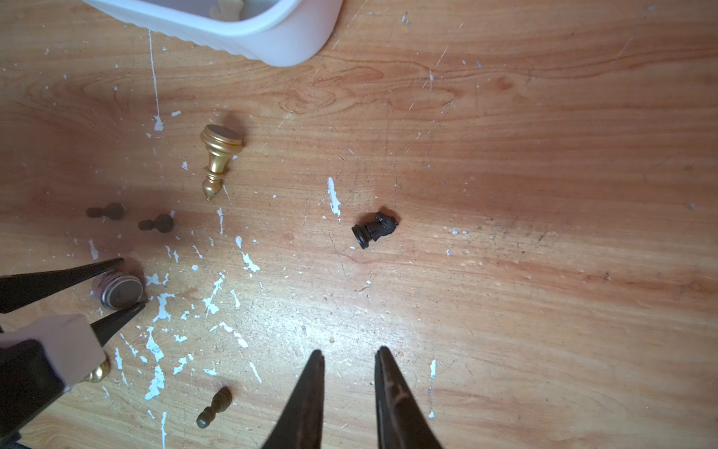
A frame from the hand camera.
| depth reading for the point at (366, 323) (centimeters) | 20 |
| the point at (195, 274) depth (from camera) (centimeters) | 23 |
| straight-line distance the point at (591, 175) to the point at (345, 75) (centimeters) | 17 |
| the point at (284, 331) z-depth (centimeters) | 21 |
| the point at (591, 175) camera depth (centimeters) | 16 |
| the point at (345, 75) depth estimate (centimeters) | 19 |
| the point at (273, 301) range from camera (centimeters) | 21 |
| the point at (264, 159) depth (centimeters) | 21 |
